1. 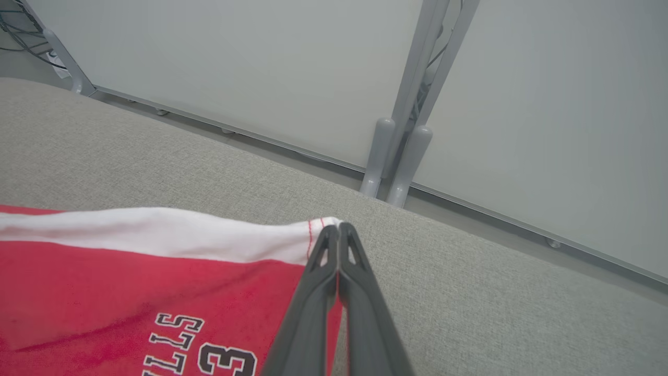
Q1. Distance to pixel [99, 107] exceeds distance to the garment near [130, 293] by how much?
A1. 15.2 cm

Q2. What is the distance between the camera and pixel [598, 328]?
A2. 18.6 cm

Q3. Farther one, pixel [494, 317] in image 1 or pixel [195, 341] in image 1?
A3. pixel [494, 317] in image 1

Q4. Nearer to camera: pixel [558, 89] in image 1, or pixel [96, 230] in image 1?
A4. pixel [96, 230] in image 1

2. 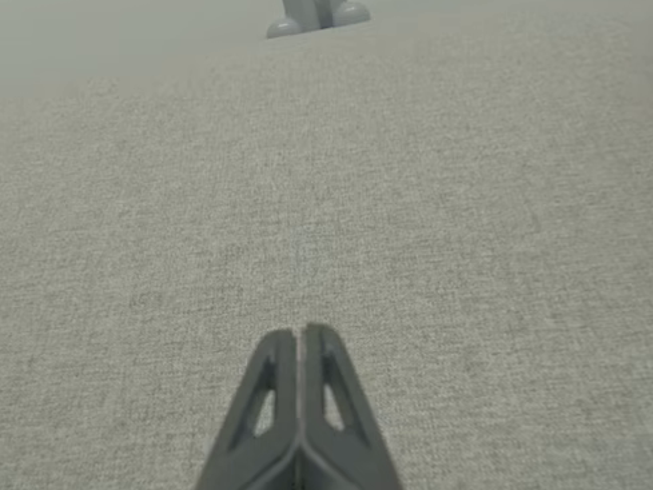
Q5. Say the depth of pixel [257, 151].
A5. 27.9 cm

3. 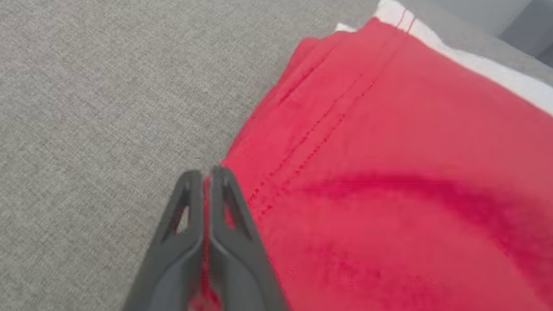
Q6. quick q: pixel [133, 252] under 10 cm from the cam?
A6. no

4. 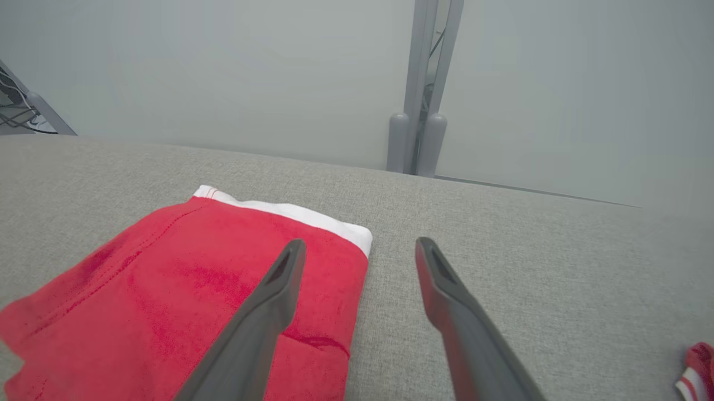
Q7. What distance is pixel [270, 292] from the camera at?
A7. 8.1 cm

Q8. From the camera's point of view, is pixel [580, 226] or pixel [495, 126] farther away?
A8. pixel [495, 126]

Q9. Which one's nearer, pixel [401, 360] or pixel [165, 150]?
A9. pixel [401, 360]

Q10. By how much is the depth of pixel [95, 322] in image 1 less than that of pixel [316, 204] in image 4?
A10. 7.5 cm

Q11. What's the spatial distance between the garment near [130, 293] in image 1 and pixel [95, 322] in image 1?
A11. 2.6 cm

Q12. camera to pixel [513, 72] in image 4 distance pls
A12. 45.6 cm

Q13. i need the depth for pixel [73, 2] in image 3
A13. 18.7 cm

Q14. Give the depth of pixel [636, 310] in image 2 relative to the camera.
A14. 18.8 cm

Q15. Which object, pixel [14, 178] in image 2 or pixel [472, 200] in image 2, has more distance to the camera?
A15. pixel [14, 178] in image 2

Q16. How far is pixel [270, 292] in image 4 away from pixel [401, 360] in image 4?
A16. 10.9 cm

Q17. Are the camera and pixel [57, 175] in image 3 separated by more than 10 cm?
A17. yes

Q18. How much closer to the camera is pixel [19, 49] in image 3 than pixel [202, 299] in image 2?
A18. 4.8 cm

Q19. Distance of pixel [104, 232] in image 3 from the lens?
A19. 13.4 cm

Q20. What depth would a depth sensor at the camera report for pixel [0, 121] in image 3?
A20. 14.7 cm

